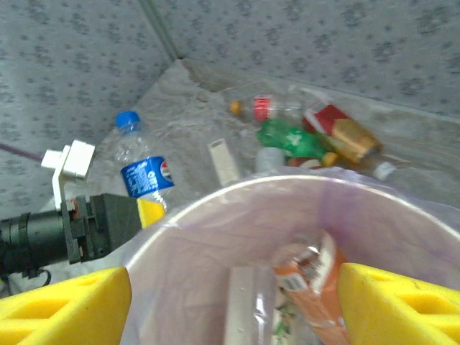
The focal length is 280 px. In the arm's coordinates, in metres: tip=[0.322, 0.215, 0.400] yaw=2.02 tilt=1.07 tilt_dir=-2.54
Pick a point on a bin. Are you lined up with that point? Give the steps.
Bin: pixel (180, 260)
Spot straight below the gripper: (296, 333)
Offset right in the picture ≈ -0.084 m
Offset up in the picture ≈ 0.053 m
Picture right, in the arm's axes = (cos(yaw), sin(yaw)) = (cos(2.02), sin(2.02)) = (-0.434, 0.901)
Picture up, in the arm's axes = (-sin(yaw), cos(yaw)) = (-0.901, -0.434)
Move = offset right · picture right + offset up · picture up = -0.084 · (-0.434, 0.901) + 0.053 · (-0.901, -0.434) = (-0.011, -0.099) m
Target = tip + move = (0.322, 0.215) + (-0.011, -0.099) = (0.311, 0.116) m
Length of the move = √((-0.011)² + (-0.099)²) = 0.100 m
Lined up (within 0.02 m)? 0.100 ≥ 0.02, so no
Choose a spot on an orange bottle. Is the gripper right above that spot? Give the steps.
Orange bottle: pixel (305, 264)
Spot straight below the gripper: (296, 333)
Offset right in the picture ≈ 0.020 m
Offset up in the picture ≈ 0.041 m
Picture right, in the arm's axes = (cos(yaw), sin(yaw)) = (cos(2.02), sin(2.02)) = (-0.434, 0.901)
Picture up, in the arm's axes = (-sin(yaw), cos(yaw)) = (-0.901, -0.434)
Move = offset right · picture right + offset up · picture up = 0.020 · (-0.434, 0.901) + 0.041 · (-0.901, -0.434) = (-0.046, 0.000) m
Target = tip + move = (0.322, 0.215) + (-0.046, 0.000) = (0.276, 0.215) m
Length of the move = √((-0.046)² + 0.000²) = 0.046 m
Lined up (within 0.02 m)? 0.046 ≥ 0.02, so no
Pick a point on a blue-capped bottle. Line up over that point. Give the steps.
Blue-capped bottle: pixel (147, 179)
Spot straight below the gripper: (296, 333)
Offset right in the picture ≈ -0.143 m
Offset up in the picture ≈ 0.160 m
Picture right, in the arm's axes = (cos(yaw), sin(yaw)) = (cos(2.02), sin(2.02)) = (-0.434, 0.901)
Picture up, in the arm's axes = (-sin(yaw), cos(yaw)) = (-0.901, -0.434)
Move = offset right · picture right + offset up · picture up = -0.143 · (-0.434, 0.901) + 0.160 · (-0.901, -0.434) = (-0.082, -0.198) m
Target = tip + move = (0.322, 0.215) + (-0.082, -0.198) = (0.240, 0.017) m
Length of the move = √((-0.082)² + (-0.198)²) = 0.214 m
Lined up already (within 0.02 m)? 0.214 ≥ 0.02, so no
